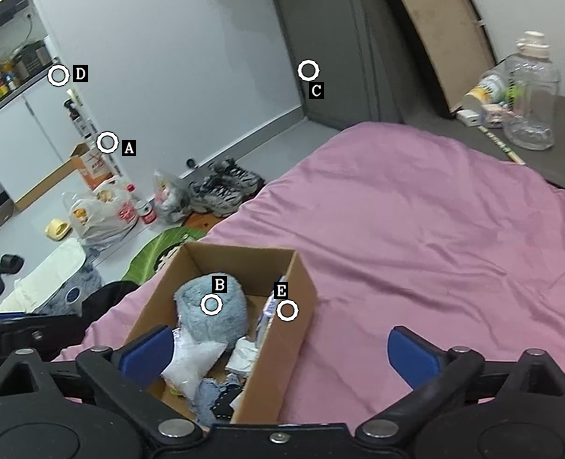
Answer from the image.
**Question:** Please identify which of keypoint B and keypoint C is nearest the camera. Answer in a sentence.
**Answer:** I'd say keypoint B.

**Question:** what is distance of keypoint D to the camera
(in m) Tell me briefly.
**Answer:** 1.83 m.

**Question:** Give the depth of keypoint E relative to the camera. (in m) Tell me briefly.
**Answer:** About 0.33 m from the camera.

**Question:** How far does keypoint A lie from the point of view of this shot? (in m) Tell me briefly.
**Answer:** Around 1.24 m.

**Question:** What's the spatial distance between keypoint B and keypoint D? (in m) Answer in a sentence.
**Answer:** It's about 2.35 m.

